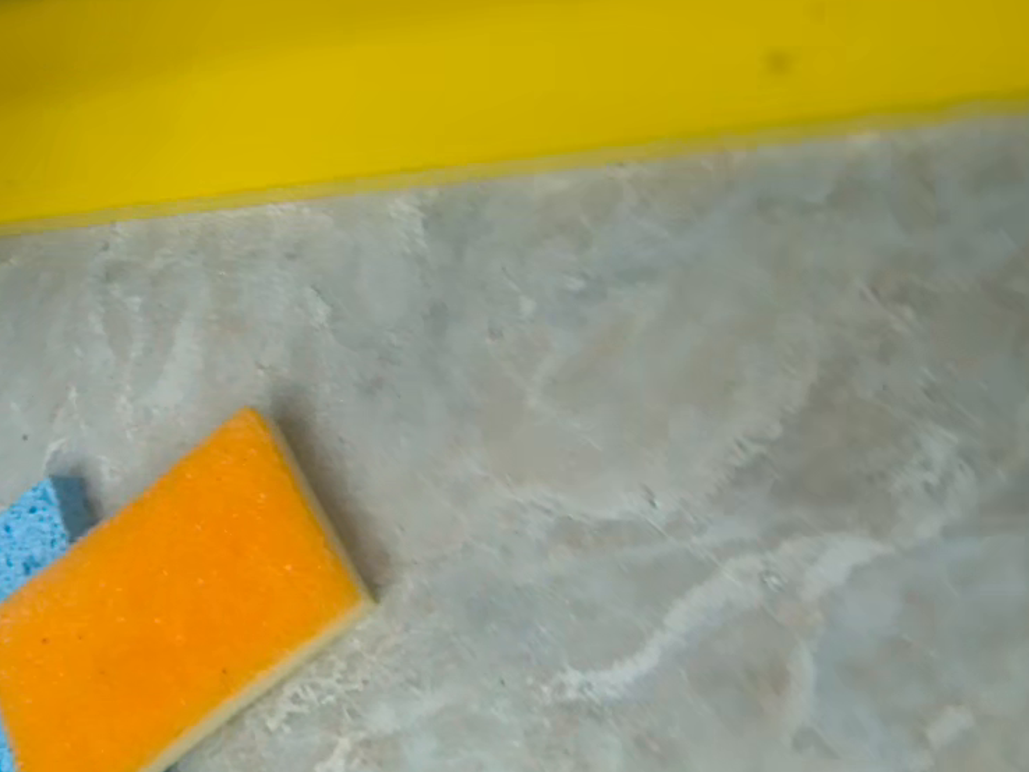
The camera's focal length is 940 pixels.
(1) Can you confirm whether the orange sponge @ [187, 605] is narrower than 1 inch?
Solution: No.
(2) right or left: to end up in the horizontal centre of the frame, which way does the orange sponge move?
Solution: Right.
